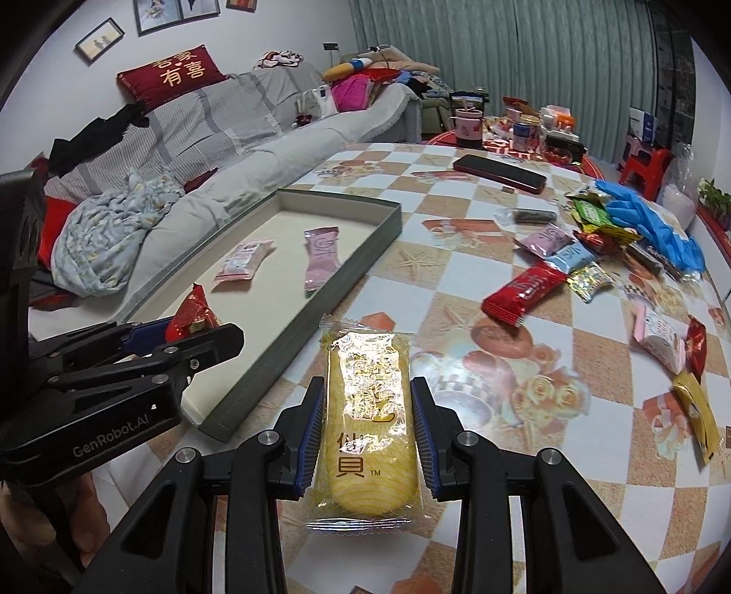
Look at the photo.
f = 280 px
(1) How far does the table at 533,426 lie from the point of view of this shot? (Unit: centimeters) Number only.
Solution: 15.4
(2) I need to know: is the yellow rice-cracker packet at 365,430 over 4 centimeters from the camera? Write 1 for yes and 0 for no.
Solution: 1
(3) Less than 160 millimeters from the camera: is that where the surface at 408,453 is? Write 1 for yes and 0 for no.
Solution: 1
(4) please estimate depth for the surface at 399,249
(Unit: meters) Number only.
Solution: 0.292
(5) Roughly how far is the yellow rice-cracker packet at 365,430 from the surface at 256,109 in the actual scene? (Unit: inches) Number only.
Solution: 77.3
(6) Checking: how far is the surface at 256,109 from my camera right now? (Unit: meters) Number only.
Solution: 1.346
